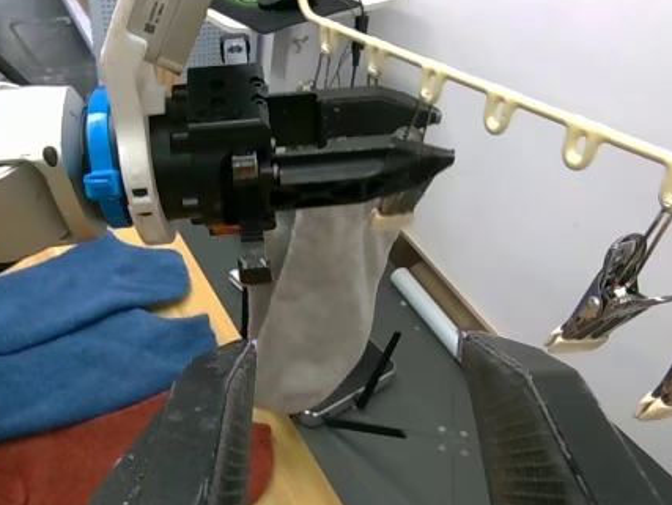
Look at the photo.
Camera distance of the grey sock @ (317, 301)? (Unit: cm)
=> about 33.0 cm
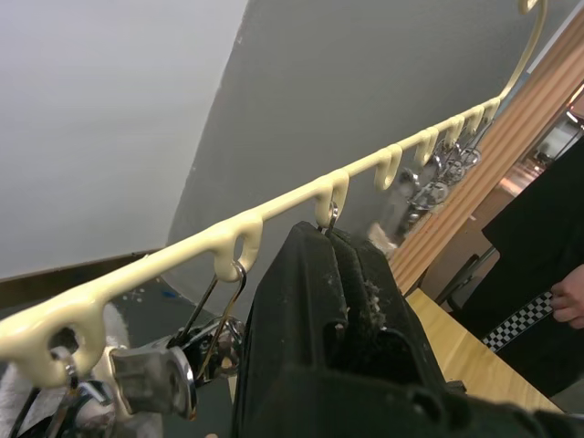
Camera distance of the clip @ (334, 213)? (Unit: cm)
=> about 10.5 cm
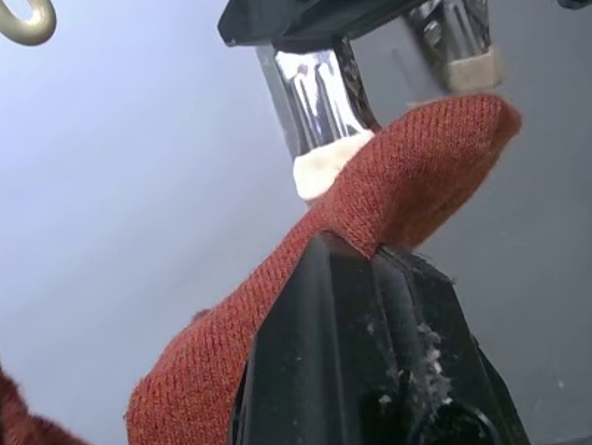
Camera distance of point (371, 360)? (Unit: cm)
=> about 6.5 cm
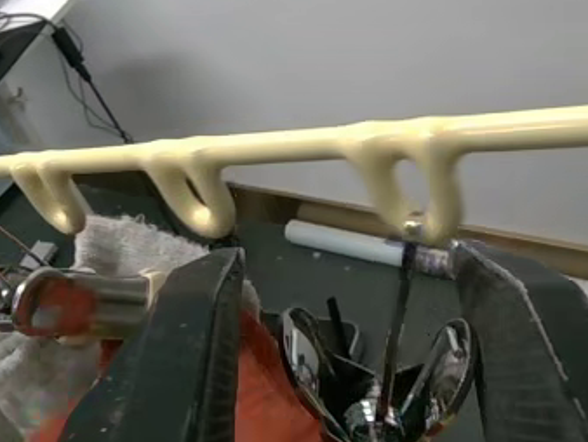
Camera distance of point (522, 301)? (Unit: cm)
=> about 7.8 cm
